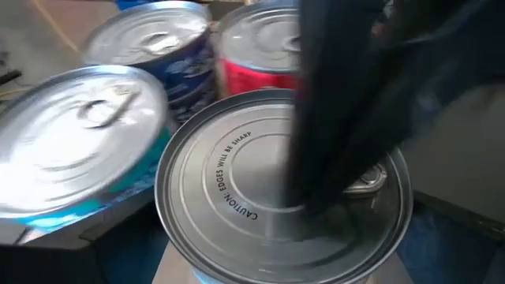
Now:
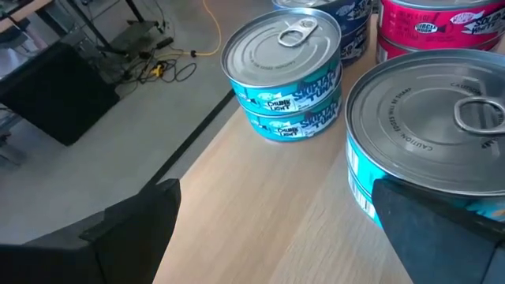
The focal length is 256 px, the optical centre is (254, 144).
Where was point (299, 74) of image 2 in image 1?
[104, 179]
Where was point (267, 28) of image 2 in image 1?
[61, 97]
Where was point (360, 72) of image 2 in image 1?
hidden
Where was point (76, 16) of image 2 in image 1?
out of view
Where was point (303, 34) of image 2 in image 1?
[115, 106]
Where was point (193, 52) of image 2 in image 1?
hidden
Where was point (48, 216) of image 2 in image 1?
out of view
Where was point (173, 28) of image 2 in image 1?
[19, 59]
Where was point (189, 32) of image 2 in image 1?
[44, 64]
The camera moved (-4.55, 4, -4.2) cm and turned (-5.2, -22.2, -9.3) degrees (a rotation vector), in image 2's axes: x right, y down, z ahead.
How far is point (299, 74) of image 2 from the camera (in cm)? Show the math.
Same point in image 1: (104, 179)
Lens distortion: small
Corrected for the turn = (104, 179) rotated by (5.2, 22.2, 9.3) degrees = (216, 138)
Parallax in x = 216 - 299 = -83 px
Pixels from centre = 216 - 254 = -38 px
Depth = (focal length * move right - pixels from centre * move ahead) / parallax = (256 * (-4.55) - (-38) * (-4.2)) / (-83) = (-1164.8 - 159.6) / (-83) = -1324.4 / (-83) = 16.0 cm
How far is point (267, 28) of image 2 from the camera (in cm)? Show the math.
Same point in image 1: (61, 97)
Lens distortion: small
Corrected for the turn = (61, 97) rotated by (5.2, 22.2, 9.3) degrees = (193, 64)
Parallax in x = 193 - 267 = -74 px
Pixels from centre = 193 - 254 = -61 px
Depth = (focal length * move right - pixels from centre * move ahead) / parallax = (256 * (-4.55) - (-61) * (-4.2)) / (-74) = (-1164.8 - 256.2) / (-74) = -1421 / (-74) = 19.2 cm
